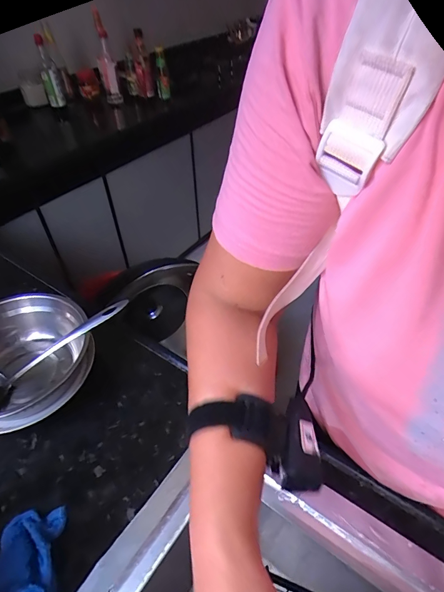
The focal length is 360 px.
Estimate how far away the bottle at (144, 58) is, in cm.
126.2
